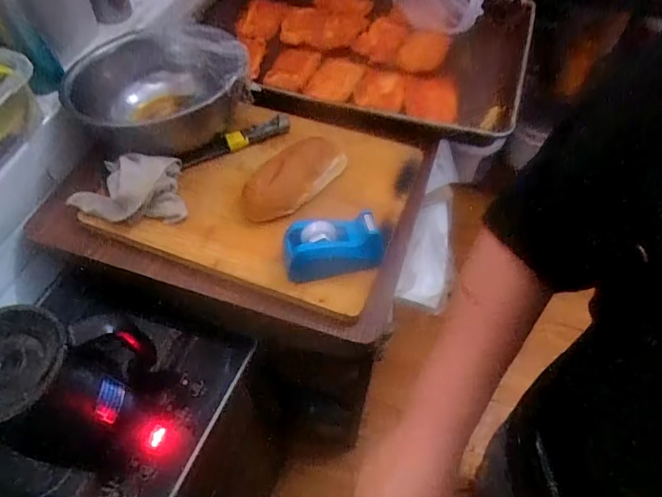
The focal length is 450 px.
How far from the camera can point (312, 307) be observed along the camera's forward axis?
52.2cm

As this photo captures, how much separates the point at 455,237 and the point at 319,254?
2.349 feet

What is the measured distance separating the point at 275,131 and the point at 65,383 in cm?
41.2

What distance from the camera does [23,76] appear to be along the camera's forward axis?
551 mm

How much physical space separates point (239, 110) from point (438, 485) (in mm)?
514

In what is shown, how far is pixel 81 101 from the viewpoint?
0.578m

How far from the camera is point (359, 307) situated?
53.0 cm

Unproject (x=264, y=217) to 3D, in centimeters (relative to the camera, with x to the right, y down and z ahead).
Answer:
(-8.6, -4.0, 58.9)

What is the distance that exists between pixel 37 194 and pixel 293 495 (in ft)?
2.933

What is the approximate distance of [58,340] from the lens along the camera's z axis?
0.441 meters

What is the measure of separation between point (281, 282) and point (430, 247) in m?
0.729

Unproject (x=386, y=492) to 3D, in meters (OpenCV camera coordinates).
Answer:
(0.041, 0.183, 0.339)

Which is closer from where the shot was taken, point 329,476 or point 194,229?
point 194,229

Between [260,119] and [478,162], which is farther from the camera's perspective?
[478,162]

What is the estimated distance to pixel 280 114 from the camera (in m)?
0.656

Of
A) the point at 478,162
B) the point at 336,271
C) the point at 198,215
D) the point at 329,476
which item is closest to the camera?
the point at 336,271

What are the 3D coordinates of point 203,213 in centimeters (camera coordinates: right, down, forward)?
(-16.7, -4.6, 59.4)

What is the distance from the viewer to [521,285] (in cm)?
35.5

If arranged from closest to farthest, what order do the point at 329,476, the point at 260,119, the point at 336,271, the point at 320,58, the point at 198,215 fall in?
the point at 336,271
the point at 198,215
the point at 260,119
the point at 320,58
the point at 329,476

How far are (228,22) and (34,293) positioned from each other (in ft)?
2.144

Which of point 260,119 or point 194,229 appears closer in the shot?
point 194,229

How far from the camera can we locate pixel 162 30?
2.164 feet

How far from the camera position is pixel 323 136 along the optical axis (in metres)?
0.617
